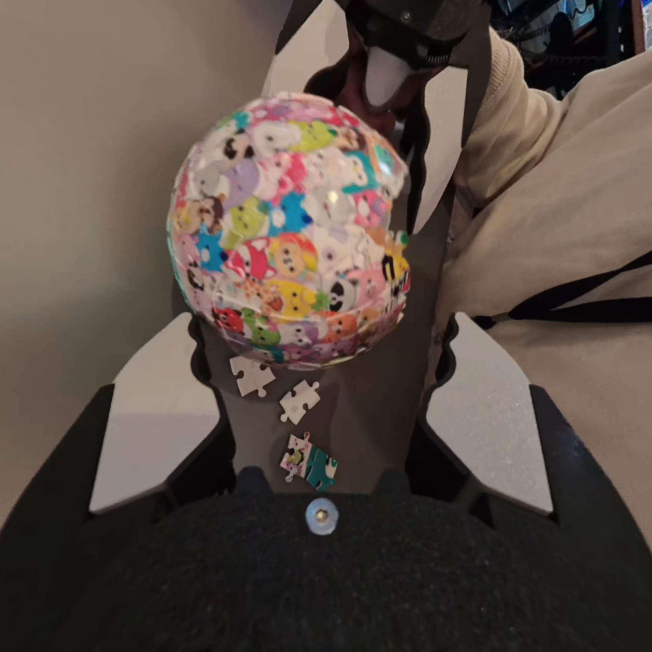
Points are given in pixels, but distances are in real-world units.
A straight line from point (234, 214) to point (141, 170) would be 0.124 meters long.
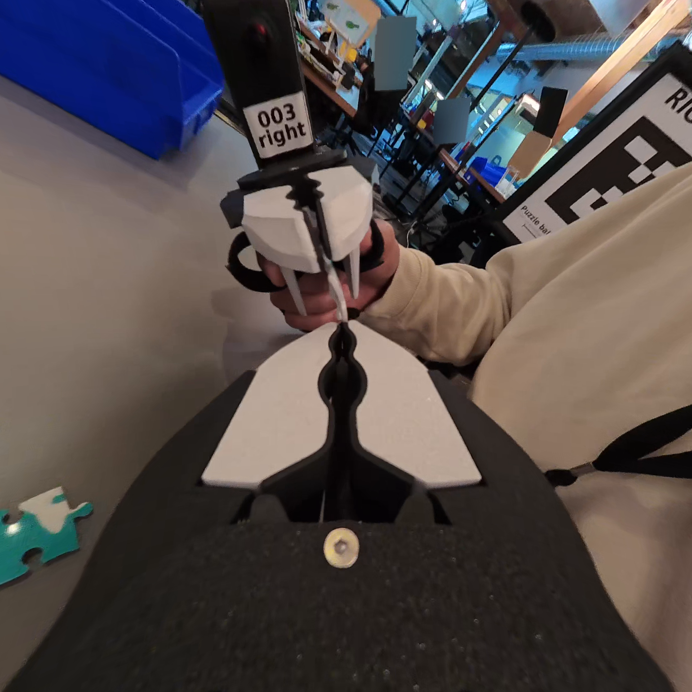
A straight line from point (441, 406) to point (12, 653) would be 0.169 meters long.
